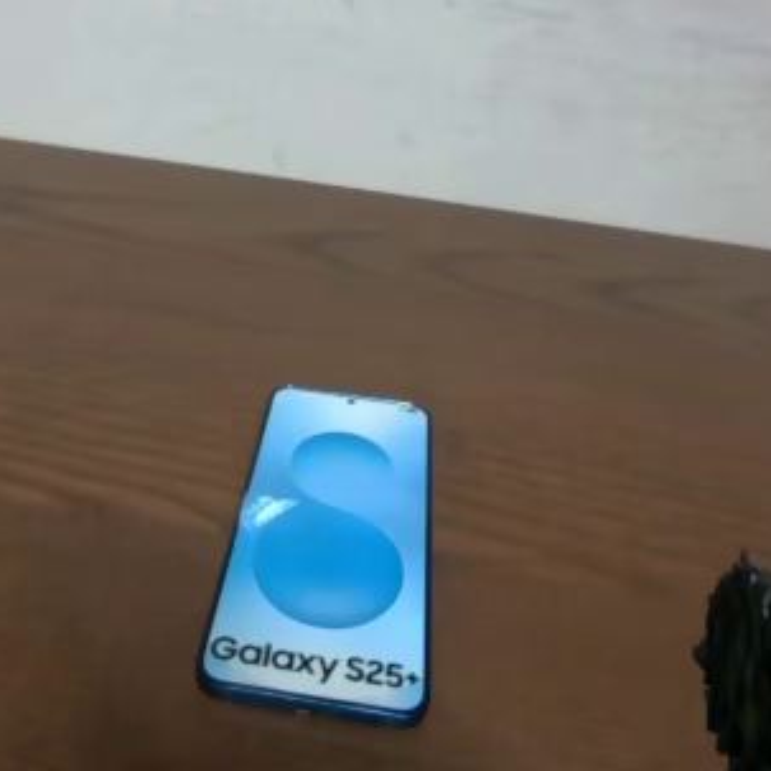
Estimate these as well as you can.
1. Edge to edge, how wide is the phone?
(a) 0.20 meters
(b) 0.04 meters
(c) 0.07 meters
(d) 0.12 meters
c
